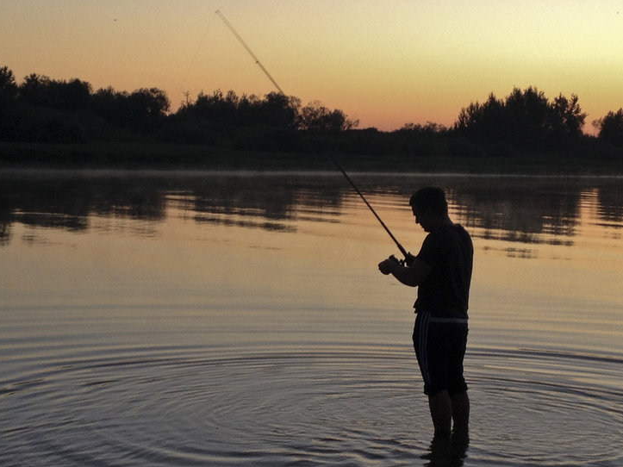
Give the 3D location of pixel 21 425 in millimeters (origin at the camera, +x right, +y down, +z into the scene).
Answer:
(-2103, 1389, 7228)

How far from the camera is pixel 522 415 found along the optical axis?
311 inches

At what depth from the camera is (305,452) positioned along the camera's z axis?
673 centimetres

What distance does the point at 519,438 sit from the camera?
7.22 meters

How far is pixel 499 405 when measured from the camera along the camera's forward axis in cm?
824

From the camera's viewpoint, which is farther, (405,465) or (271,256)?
(271,256)

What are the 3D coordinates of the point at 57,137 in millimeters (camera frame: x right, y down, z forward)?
(-18462, -6966, 73151)

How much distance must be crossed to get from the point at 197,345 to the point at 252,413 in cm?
290

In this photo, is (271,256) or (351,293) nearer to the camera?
(351,293)

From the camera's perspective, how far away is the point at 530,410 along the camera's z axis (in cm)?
808

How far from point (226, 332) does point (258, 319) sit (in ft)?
3.12

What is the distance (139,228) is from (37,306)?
1141 cm

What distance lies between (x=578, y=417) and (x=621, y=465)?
1.31m

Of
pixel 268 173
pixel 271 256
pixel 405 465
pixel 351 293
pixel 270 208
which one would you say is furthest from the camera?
pixel 268 173

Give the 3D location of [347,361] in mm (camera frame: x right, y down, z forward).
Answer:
(360, 1272, 9915)

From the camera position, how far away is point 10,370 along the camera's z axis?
29.8 feet

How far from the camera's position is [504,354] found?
1048cm

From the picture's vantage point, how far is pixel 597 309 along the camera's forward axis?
13.7 m

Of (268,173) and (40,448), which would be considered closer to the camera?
(40,448)

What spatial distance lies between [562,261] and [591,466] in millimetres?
13269

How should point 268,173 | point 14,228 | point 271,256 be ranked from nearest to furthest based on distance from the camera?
1. point 271,256
2. point 14,228
3. point 268,173

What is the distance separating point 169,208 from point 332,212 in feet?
16.9

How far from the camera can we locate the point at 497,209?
35561 millimetres
